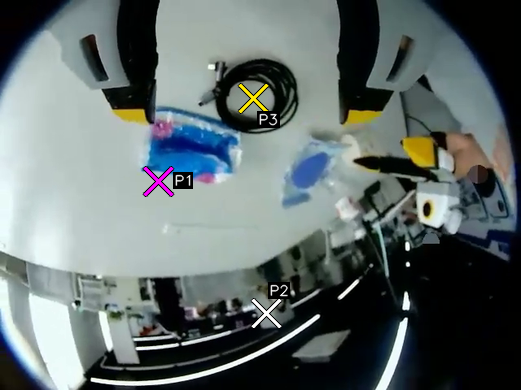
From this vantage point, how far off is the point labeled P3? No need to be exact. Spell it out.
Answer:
Twenty centimetres.
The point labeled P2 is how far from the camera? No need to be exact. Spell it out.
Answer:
Three hundred sixty-one centimetres.
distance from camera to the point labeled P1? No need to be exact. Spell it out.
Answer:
Twenty-six centimetres.
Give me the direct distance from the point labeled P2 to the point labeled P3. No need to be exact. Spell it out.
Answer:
Four hundred fifty-five centimetres.
